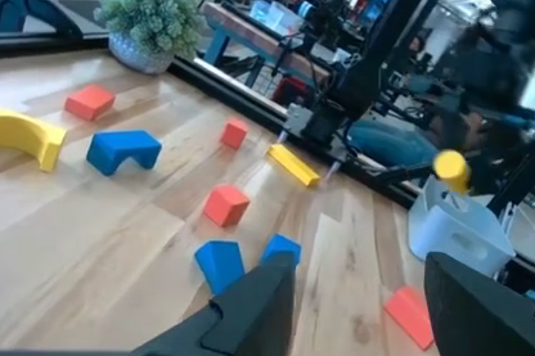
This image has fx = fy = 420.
From the camera's view, which side of the red-orange cube located at 228,202 should you push, right or left, to slide it away from the yellow arch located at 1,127?
[A] right
[B] left
B
Rotate the picture 270 degrees clockwise. Does the blue block located at 116,145 end up below or above the yellow arch?
[A] below
[B] above
B
If you sort the blue block located at 116,145 and the red-orange cube located at 228,202 by x ascending, which is at index 0, the blue block located at 116,145 or the red-orange cube located at 228,202?
[A] the blue block
[B] the red-orange cube
A
After a quarter turn clockwise of the image, which of the red-orange cube located at 228,202 or the blue block located at 116,145 lies closer to the left edge?
[A] the blue block
[B] the red-orange cube
B
